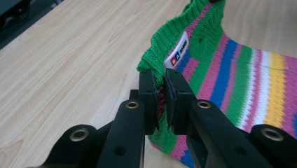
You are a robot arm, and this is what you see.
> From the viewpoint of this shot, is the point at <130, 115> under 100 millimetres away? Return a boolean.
true
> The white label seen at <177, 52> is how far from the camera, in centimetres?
Approximately 13.0 centimetres.
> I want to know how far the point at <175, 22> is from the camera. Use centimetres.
12.1 centimetres or so.
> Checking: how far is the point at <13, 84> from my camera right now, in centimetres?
I'd say 22.5 centimetres.
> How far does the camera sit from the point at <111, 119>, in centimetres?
Estimated at 17.9 centimetres.
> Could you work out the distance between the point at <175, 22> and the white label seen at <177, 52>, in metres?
It's about 0.024 metres.
